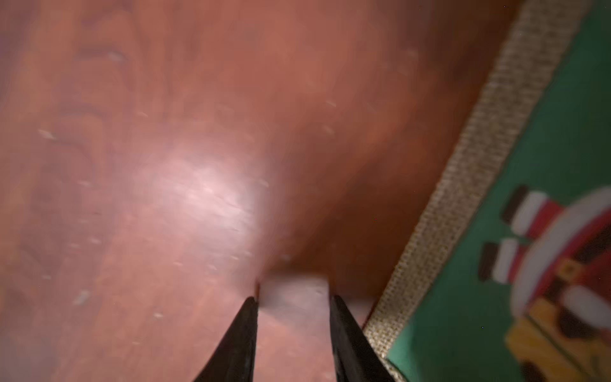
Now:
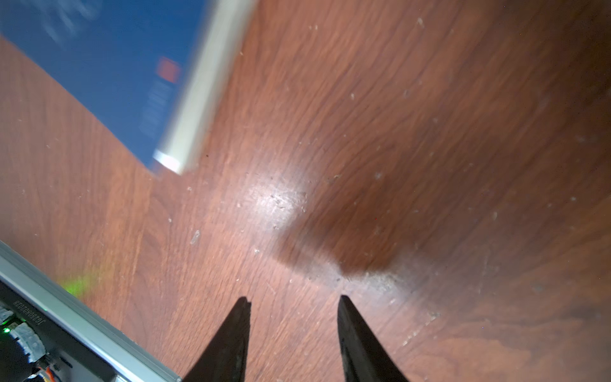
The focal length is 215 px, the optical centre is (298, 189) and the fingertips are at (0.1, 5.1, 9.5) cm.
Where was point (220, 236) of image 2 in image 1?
[115, 299]
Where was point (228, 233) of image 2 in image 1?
[126, 296]
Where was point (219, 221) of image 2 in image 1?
[114, 283]
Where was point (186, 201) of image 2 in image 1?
[69, 259]
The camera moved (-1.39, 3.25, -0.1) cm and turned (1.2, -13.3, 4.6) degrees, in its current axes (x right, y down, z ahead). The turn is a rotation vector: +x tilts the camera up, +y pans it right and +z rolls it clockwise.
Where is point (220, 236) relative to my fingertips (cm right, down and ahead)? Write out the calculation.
In image 1: (115, 299)
Lens distortion: small
Without the rotation = (115, 299) rotated by (-1.2, 13.3, -4.6) degrees = (194, 299)
Parallax in y = 299 - 236 = 63 px
Pixels from centre = 299 - 189 = 110 px
Depth = (focal length * move down - pixels from centre * move ahead) / parallax = (215 * 3.25 - 110 * (-0.1)) / 63 = (698.75 - (-11)) / 63 = 709.75 / 63 = 11.3 cm
Right of the camera ~ -4.1 cm
Down from the camera ~ 2.3 cm
From the fingertips = (right, down, depth) - fingertips = (-4.1, 2.3, 11.3) - (0.1, 5.1, 9.5) = (-4.2, -2.8, 1.8) cm
Is that point where the fingertips would close? no
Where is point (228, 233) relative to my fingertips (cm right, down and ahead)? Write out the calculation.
In image 1: (126, 296)
Lens distortion: small
Without the rotation = (126, 296) rotated by (-1.2, 13.3, -4.6) degrees = (202, 297)
Parallax in y = 297 - 233 = 64 px
Pixels from centre = 297 - 189 = 108 px
Depth = (focal length * move down - pixels from centre * move ahead) / parallax = (215 * 3.25 - 108 * (-0.1)) / 64 = (698.75 - (-10.8)) / 64 = 709.55 / 64 = 11.1 cm
Right of the camera = (x - centre x) * depth / focal length = (228 - 298) * 11.1 / 215 = -3.6 cm
Down from the camera = (y - centre y) * depth / focal length = (233 - 189) * 11.1 / 215 = 2.3 cm
From the fingertips = (right, down, depth) - fingertips = (-3.6, 2.3, 11.1) - (0.1, 5.1, 9.5) = (-3.7, -2.8, 1.6) cm
Is that point where the fingertips would close? no
